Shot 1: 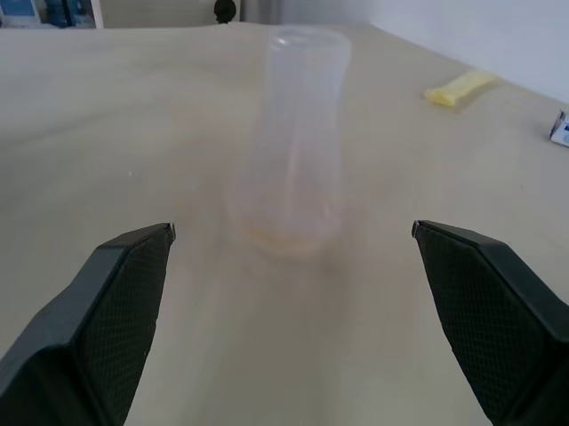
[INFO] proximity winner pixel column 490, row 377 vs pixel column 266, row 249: Pixel column 490, row 377.
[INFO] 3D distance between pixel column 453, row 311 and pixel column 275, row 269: 16.4 cm.
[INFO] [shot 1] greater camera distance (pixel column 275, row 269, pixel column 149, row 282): Pixel column 275, row 269.
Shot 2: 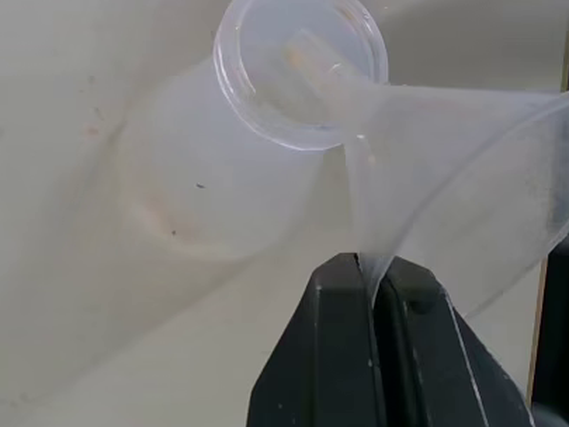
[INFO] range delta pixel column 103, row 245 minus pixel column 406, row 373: 18.1 cm.
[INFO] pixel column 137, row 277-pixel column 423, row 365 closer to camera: Pixel column 423, row 365.
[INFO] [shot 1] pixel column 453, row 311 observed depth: 8.1 cm.
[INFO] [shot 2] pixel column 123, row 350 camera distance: 23.8 cm.
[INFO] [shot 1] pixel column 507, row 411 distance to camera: 6.4 cm.
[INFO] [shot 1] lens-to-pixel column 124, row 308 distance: 6.8 cm.
